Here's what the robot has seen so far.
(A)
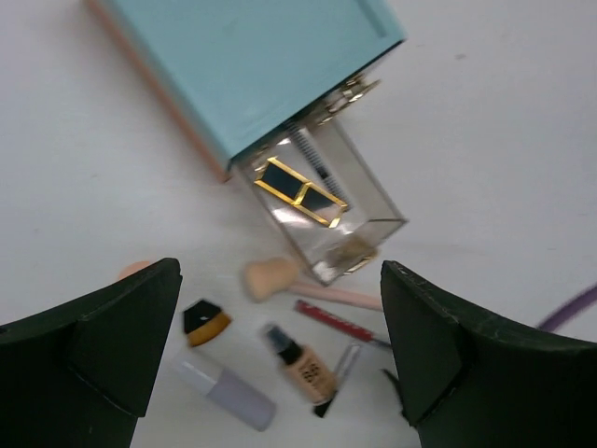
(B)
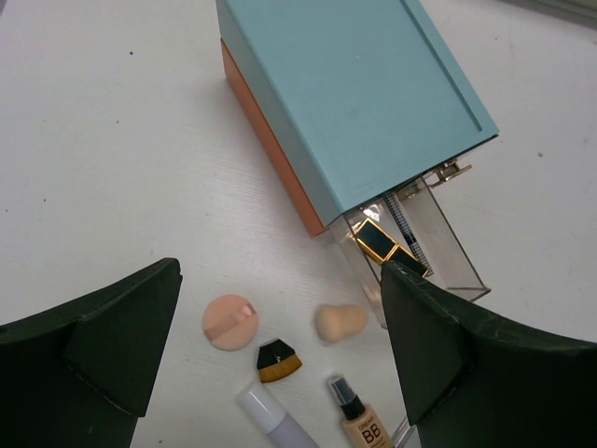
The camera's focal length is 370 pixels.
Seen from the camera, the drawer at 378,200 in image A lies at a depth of 11.5 in.
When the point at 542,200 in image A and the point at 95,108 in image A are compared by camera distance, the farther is the point at 542,200 in image A.
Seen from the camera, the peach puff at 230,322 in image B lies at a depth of 15.7 in.
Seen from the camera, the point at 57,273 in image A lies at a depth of 13.9 in.
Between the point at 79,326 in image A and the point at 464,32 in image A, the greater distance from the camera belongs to the point at 464,32 in image A.
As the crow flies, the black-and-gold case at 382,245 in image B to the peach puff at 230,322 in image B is 7.3 in.
